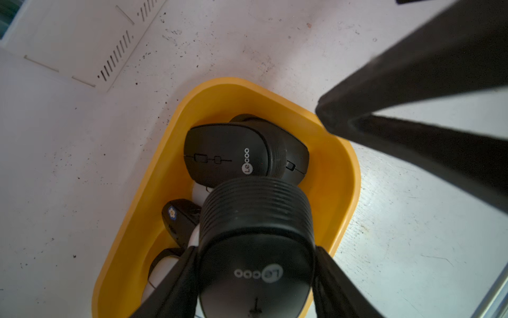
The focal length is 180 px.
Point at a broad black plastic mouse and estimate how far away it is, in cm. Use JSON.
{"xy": [242, 147], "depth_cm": 14.8}
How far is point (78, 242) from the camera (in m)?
0.22
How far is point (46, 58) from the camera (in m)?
0.16
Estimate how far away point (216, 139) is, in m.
0.15
